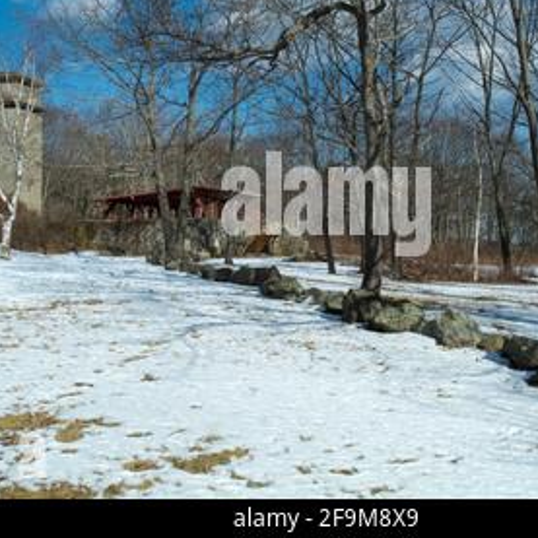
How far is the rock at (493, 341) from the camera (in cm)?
720.7
